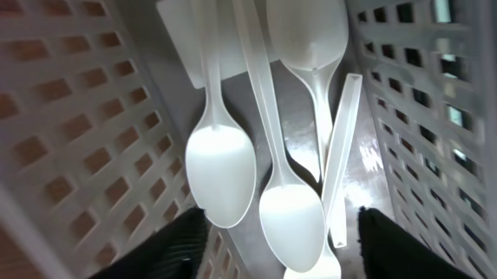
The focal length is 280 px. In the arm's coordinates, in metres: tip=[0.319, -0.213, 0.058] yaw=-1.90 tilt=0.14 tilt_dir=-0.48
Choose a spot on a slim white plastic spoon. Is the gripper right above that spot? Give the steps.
Slim white plastic spoon: pixel (349, 94)
Where the gripper would land: (275, 149)
Gap right in the picture ≈ 0.038 m
Gap up in the picture ≈ 0.031 m
Picture right, in the arm's axes = (cos(yaw), sin(yaw)) = (cos(-1.90), sin(-1.90)) = (-0.323, -0.946)
Picture up, in the arm's axes = (-sin(yaw), cos(yaw)) = (0.946, -0.323)
Move = gap right * picture right + gap up * picture up = 0.038 * (-0.323, -0.946) + 0.031 * (0.946, -0.323) = (0.017, -0.046) m
New position = tip + move = (0.319, -0.213) + (0.017, -0.046) = (0.336, -0.259) m
Distance to move = sqrt(0.017^2 + (-0.046)^2) = 0.049 m
Lined up (within 0.02 m)? 0.049 >= 0.02, so no
